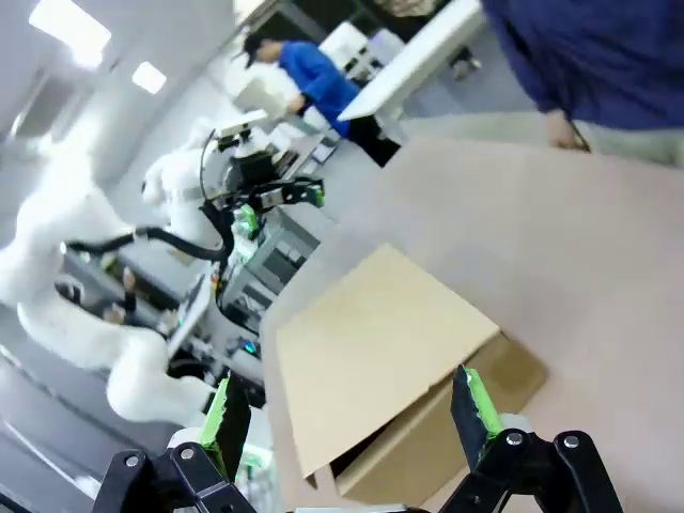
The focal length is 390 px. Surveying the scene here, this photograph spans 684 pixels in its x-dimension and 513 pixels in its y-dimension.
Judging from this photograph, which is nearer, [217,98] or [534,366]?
[534,366]

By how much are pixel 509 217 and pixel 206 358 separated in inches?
85.26

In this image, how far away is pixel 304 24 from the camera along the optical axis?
5.361 metres

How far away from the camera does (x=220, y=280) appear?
2251mm

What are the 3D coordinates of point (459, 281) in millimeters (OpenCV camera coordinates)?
(143, 19, 462)

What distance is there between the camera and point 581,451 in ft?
0.303

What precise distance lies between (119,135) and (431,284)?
479.5 centimetres

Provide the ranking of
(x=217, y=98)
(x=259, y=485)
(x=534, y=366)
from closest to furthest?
(x=534, y=366) → (x=259, y=485) → (x=217, y=98)

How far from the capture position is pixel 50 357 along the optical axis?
9.285 ft

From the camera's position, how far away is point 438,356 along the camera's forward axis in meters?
0.276

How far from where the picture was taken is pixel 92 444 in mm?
2548

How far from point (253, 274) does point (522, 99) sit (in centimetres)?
202.2

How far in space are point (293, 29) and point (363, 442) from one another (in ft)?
21.130

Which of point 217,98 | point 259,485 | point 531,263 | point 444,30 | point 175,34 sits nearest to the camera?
point 531,263

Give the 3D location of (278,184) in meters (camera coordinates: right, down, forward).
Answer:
(-0.093, -0.119, 0.555)

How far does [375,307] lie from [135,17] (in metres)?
3.206

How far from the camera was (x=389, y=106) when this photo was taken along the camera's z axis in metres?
1.511

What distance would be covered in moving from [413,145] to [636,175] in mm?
594

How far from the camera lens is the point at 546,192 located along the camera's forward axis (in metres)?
0.420

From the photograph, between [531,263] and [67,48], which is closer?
[531,263]

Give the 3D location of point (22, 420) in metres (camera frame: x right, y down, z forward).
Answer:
(-2.442, 1.184, 2.071)

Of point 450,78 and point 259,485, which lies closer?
point 259,485

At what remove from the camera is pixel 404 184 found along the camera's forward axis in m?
0.769
